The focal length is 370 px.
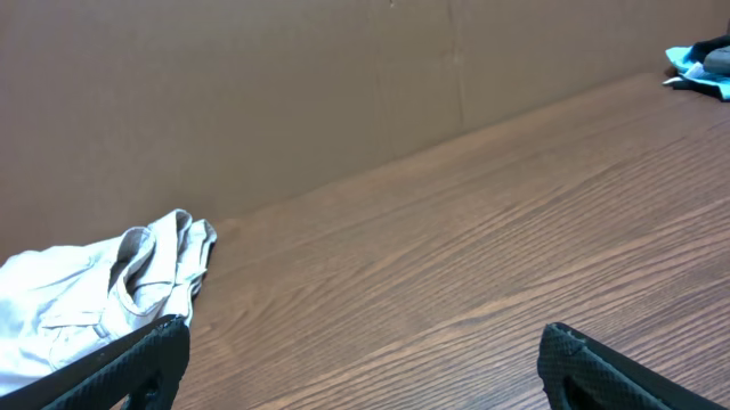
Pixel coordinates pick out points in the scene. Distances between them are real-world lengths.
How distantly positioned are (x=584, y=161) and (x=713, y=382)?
12.89 inches

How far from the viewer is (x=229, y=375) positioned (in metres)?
0.321

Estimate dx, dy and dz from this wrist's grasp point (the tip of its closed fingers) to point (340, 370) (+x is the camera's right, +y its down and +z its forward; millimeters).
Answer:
(-20, 100, 203)

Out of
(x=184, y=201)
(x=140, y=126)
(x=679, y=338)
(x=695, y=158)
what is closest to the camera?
(x=679, y=338)

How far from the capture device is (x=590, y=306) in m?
0.294

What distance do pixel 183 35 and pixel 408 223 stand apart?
1.249 feet

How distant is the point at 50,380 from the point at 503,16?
0.714 meters

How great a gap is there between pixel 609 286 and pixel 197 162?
0.535 meters

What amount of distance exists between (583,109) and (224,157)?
0.613m

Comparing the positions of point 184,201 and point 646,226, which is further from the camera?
point 184,201

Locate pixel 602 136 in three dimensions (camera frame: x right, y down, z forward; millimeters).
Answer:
(351, -104, 544)

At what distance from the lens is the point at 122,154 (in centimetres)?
51.7

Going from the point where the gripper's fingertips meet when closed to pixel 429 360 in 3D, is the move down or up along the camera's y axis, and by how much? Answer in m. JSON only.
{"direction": "down", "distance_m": 0.087}

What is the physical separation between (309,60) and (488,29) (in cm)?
31.0

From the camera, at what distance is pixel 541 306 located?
1.004 feet

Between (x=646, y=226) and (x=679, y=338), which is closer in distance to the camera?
(x=679, y=338)

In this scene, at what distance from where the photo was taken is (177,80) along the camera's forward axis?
499mm

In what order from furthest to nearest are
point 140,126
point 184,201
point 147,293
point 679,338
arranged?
point 184,201 → point 140,126 → point 147,293 → point 679,338

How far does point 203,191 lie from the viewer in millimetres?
576

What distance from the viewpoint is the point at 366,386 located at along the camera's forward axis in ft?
0.920

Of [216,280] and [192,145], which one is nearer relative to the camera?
[216,280]

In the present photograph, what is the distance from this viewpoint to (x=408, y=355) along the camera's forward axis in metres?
0.296

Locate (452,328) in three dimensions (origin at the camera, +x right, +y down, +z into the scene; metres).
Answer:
(0.072, 0.102, 0.308)

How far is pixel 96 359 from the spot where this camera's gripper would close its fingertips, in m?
0.056

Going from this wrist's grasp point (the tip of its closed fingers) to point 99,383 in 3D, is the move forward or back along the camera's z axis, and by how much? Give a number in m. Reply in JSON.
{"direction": "back", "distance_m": 0.030}

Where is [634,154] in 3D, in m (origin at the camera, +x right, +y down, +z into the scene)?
(0.350, -0.068, 0.478)

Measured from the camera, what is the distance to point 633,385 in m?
0.063
